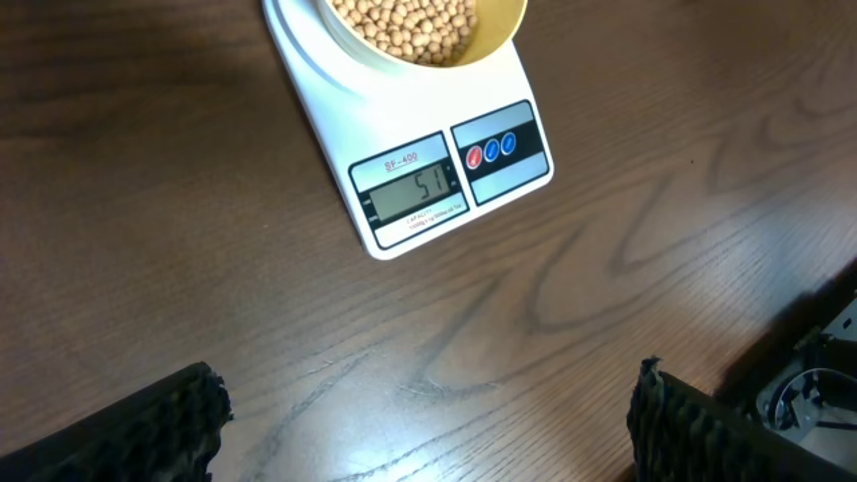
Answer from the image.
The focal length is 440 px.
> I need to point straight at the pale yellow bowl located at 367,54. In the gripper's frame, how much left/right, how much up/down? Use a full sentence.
Move the gripper 3.3 cm to the left and 6.1 cm up.
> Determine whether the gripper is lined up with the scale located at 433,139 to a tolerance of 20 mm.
Yes.
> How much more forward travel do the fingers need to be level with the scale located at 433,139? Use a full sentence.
Along the gripper's pointing direction, the scale located at 433,139 lies ahead of the fingertips by 20.5 cm.
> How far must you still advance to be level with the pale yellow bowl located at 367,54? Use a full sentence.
The pale yellow bowl located at 367,54 lies ahead of the gripper tips, along the gripper axis, by 17.0 cm.
